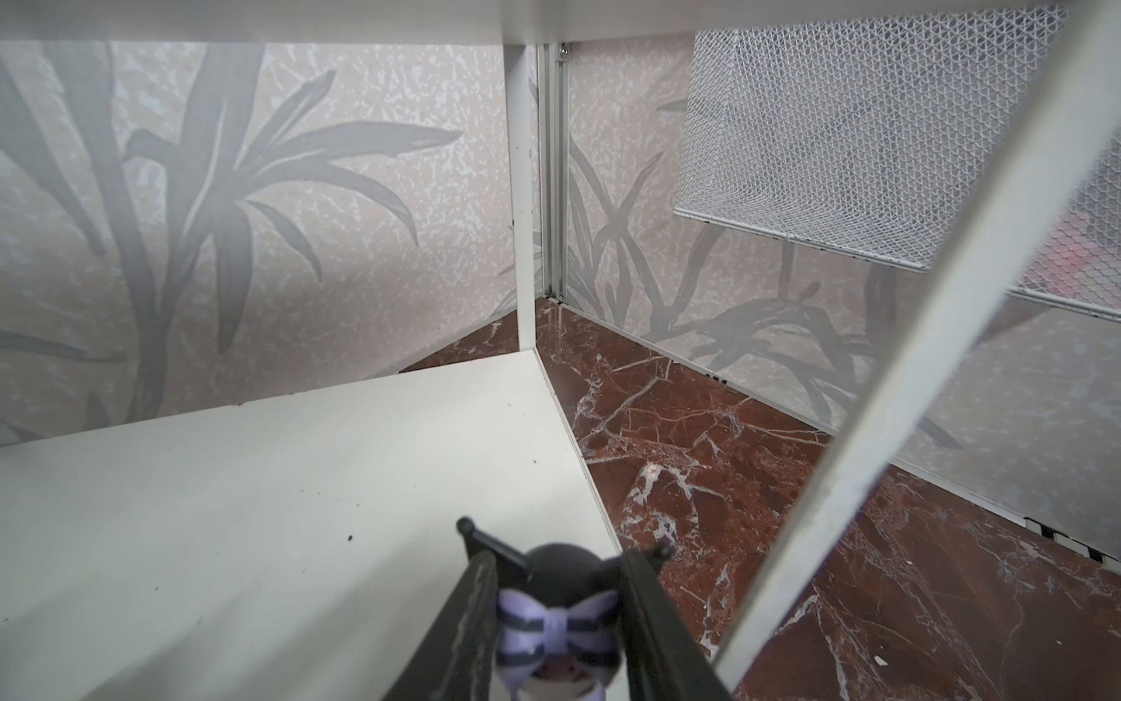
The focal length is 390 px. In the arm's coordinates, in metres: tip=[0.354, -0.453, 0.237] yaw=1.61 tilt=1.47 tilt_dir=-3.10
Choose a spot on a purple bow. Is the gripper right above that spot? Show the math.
Purple bow: pixel (556, 626)
Where the gripper would land: (555, 576)
Offset right in the image ~ 0.000 m
Offset up in the image ~ -0.010 m
Image right, in the arm's axes = (cos(yaw), sin(yaw)) = (cos(1.61), sin(1.61)) = (-0.039, 0.999)
Image up, in the arm's axes = (-sin(yaw), cos(yaw)) = (-0.999, -0.039)
Move = offset right * image right + offset up * image up = 0.000 * (-0.039, 0.999) + (-0.010) * (-0.999, -0.039) = (0.010, 0.000) m
Goal = tip + move = (0.354, -0.453) + (0.010, 0.000) = (0.364, -0.453) m
Length of the move = sqrt(0.010**2 + 0.000**2) = 0.010 m
Lined up (within 0.02 m)? 0.010 < 0.02, so yes
